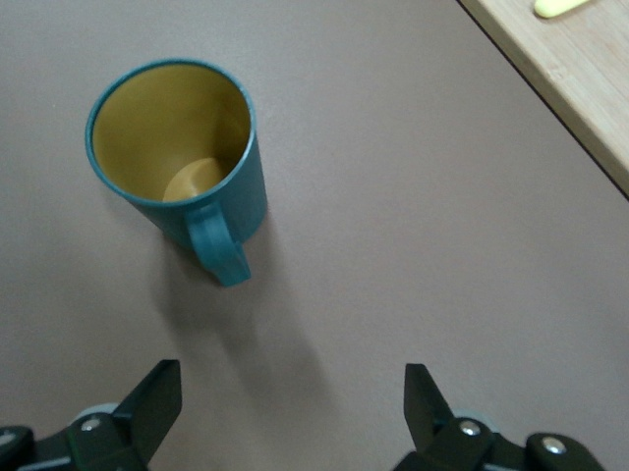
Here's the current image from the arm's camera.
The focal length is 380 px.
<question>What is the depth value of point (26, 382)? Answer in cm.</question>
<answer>23.3</answer>
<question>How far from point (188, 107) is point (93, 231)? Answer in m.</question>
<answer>0.115</answer>
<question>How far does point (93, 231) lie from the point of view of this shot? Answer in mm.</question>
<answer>264</answer>
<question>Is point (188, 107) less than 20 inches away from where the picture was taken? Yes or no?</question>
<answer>yes</answer>
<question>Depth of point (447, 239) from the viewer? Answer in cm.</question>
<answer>27.2</answer>
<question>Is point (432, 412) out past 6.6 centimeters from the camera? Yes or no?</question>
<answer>yes</answer>
